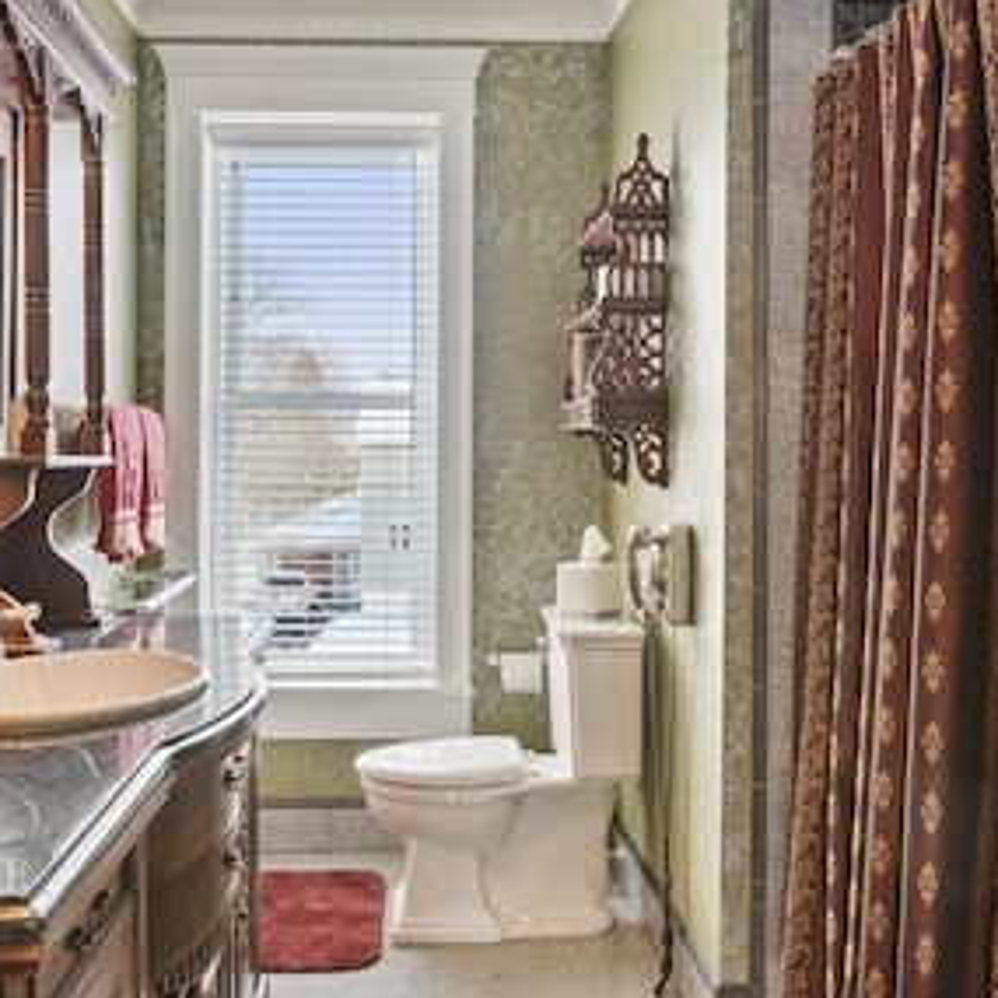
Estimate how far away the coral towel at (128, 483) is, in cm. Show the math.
Edges: (134, 404), (131, 562)
Real size: about 38.3 cm
Size in pixels = sqrt((134 - 131)^2 + (562 - 404)^2) = 158 px
Focal length: about 1330 px
Distance from the camera = focal length * real size / size in pixels = 1330 * 38.3 / 158 = 322.4 cm
